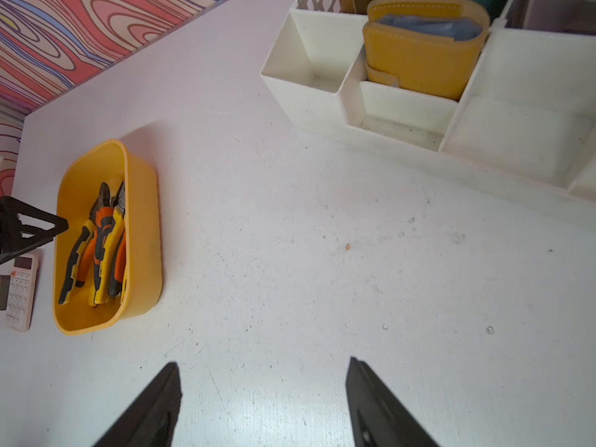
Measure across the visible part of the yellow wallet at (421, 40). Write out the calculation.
Actual span ~ 7.4 cm
Edges: (363, 28), (480, 54)
Span in pixels = sqrt((480 - 363)**2 + (54 - 28)**2) = 120 px
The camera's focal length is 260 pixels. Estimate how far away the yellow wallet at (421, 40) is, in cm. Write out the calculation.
Depth = focal length * actual span / span in pixels = 260 * 7.4 / 120 = 16.0 cm
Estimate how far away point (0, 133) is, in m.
0.679
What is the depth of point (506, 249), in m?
0.219
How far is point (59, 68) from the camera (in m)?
0.584
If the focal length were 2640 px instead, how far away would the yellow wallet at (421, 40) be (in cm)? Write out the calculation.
Depth = focal length * actual span / span in pixels = 2640 * 7.4 / 120 = 162.8 cm
